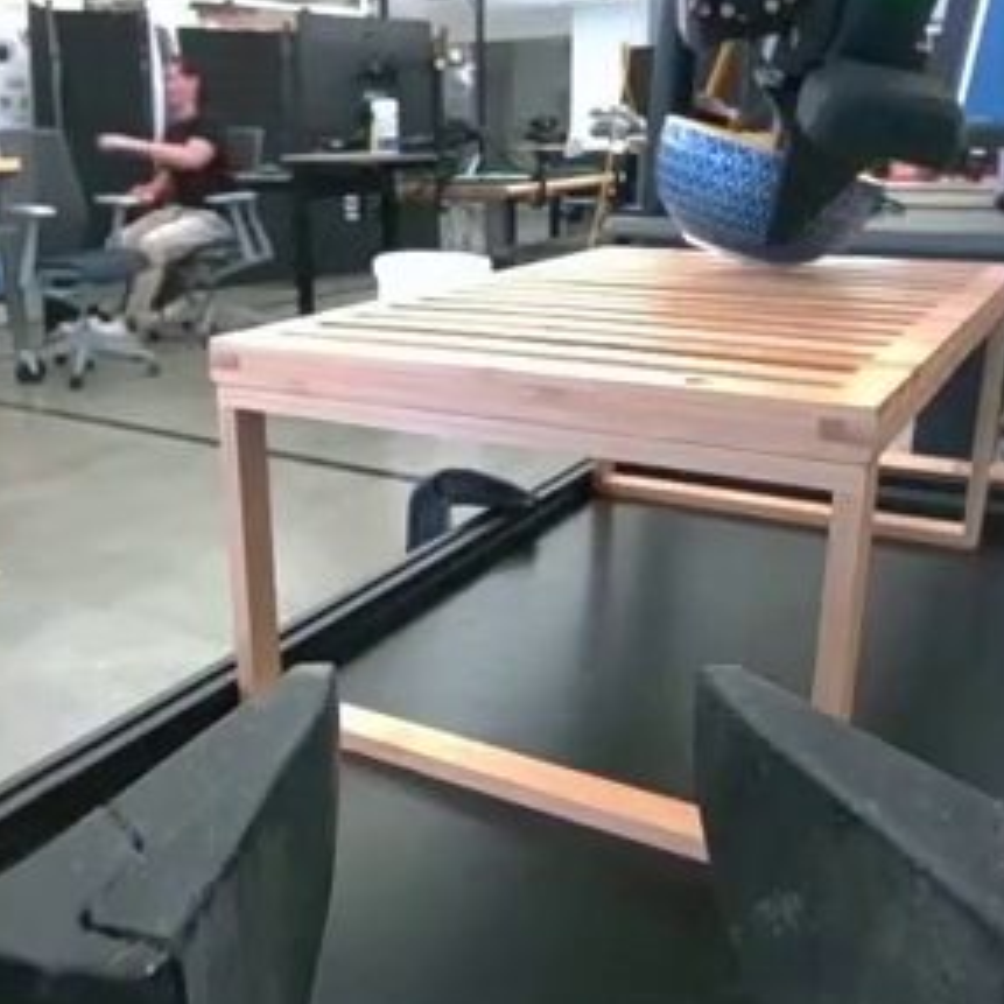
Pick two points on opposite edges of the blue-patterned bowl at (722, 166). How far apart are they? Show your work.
Real size ≈ 5.2 cm
Edges: (749, 258), (776, 153)
Apparent size = √((776 - 749)² + (258 - 153)²) = 108 px
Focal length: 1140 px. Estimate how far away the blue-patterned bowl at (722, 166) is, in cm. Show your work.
Distance = focal length · real size / apparent size = 1140 · 5.2 / 108 = 54.9 cm
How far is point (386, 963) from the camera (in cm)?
35.7
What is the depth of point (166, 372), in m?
5.215
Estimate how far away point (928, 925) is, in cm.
6.6
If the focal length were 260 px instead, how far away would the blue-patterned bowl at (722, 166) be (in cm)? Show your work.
Distance = focal length · real size / apparent size = 260 · 5.2 / 108 = 12.5 cm
